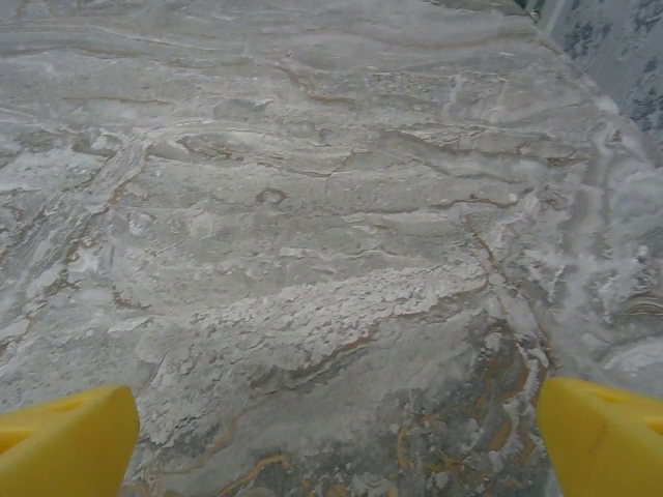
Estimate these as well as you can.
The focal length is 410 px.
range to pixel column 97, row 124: 22.0 cm
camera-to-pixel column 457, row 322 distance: 15.7 cm
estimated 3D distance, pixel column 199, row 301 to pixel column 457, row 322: 10.2 cm
